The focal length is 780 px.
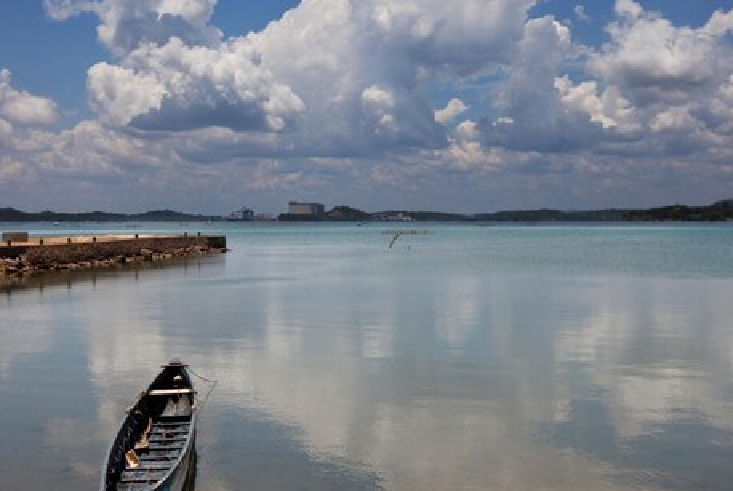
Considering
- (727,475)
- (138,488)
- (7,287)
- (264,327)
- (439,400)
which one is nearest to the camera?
(138,488)

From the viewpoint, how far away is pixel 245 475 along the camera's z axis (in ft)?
45.0

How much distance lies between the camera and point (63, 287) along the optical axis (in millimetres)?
50126

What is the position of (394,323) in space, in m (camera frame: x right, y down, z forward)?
(1.18, 3.30, 33.14)

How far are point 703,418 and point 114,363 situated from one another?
657 inches

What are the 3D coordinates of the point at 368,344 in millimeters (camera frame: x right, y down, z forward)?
(81, 3489, 27658)

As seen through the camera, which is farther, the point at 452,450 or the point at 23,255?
the point at 23,255

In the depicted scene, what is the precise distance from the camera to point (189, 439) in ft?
43.2

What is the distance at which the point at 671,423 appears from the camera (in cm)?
1702

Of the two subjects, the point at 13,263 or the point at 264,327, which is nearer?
the point at 264,327

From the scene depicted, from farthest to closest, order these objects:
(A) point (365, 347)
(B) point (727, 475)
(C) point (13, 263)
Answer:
(C) point (13, 263)
(A) point (365, 347)
(B) point (727, 475)

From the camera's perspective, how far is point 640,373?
2206cm

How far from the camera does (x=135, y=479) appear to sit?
1178cm

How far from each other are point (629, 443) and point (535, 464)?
245 cm

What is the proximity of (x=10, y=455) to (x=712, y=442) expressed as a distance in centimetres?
1366

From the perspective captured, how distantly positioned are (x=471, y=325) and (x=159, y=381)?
17.2 metres

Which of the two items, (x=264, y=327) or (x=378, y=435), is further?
(x=264, y=327)

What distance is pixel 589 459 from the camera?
1456cm

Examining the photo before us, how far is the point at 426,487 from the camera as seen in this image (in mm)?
13143

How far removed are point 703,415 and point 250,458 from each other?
33.3ft

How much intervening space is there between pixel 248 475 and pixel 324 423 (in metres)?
3.57

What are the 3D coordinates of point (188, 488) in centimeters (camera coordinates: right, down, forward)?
(-290, 396, 1279)

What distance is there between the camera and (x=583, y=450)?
15.1m
